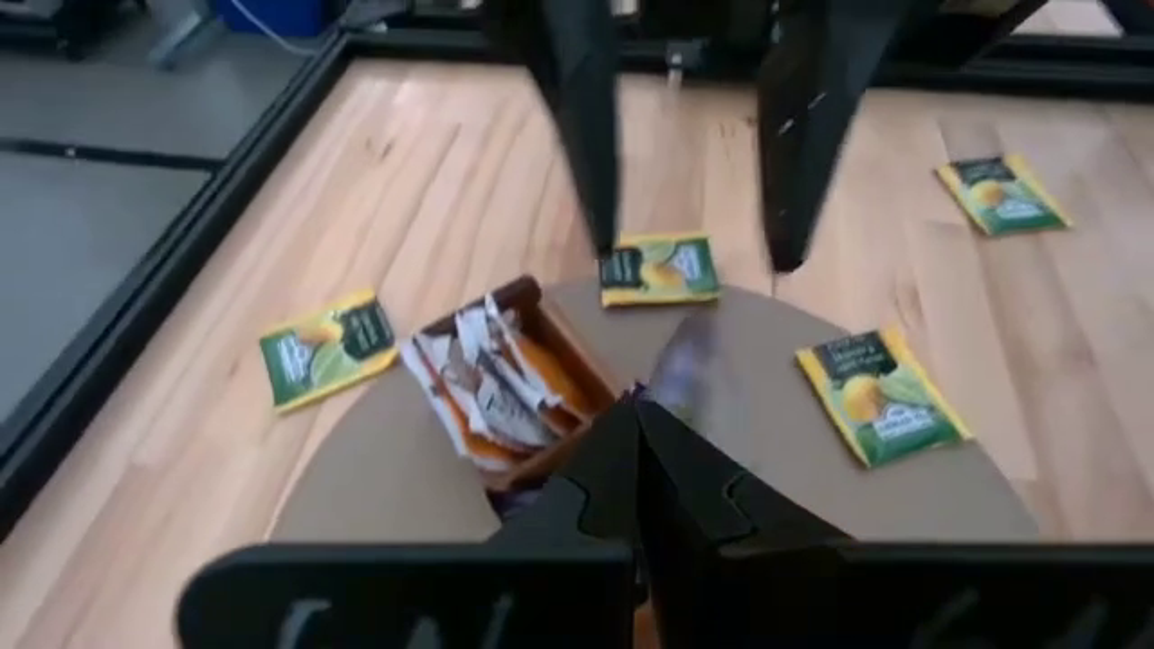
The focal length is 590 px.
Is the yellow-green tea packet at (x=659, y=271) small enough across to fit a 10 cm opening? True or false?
true

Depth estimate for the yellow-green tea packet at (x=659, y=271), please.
0.384 m

